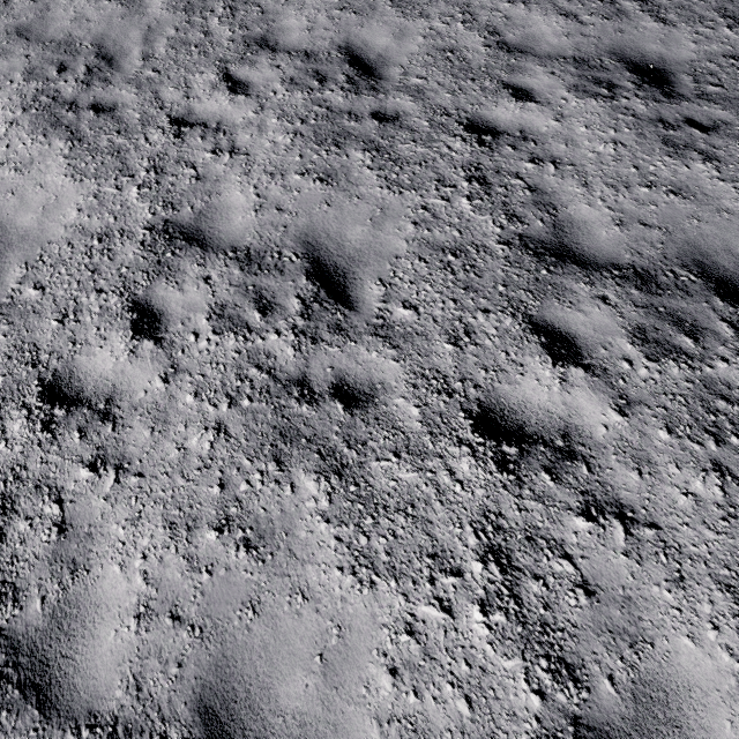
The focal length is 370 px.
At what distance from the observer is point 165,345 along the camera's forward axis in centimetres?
373

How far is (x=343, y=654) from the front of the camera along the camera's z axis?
2.59m

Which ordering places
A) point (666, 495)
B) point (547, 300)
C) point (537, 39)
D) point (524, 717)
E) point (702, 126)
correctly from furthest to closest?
point (537, 39) → point (702, 126) → point (547, 300) → point (666, 495) → point (524, 717)

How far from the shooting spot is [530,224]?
13.7 ft

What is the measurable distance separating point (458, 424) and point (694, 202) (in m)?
3.91

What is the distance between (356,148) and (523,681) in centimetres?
567

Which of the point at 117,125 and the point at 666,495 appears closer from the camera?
the point at 666,495

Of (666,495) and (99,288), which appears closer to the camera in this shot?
(666,495)

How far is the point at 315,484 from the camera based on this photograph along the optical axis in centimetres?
309

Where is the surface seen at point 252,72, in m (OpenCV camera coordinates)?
(-1.82, -4.62, 5.74)

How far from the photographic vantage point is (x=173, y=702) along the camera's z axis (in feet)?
8.30

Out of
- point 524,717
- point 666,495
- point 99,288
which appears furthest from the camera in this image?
point 99,288

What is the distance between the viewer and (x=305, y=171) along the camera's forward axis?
471 centimetres

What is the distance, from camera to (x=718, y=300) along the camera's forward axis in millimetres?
3629

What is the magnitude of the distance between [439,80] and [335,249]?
140 inches

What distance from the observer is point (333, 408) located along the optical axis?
336 centimetres

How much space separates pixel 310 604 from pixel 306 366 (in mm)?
1953

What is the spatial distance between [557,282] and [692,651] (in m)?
3.09

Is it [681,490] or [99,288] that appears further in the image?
[99,288]

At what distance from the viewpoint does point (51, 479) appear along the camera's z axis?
128 inches

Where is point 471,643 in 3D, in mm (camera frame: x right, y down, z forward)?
(709, 1903, 2564)

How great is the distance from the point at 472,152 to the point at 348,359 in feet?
10.9

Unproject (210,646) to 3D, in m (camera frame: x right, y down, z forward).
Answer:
(-1.14, 1.99, 2.65)
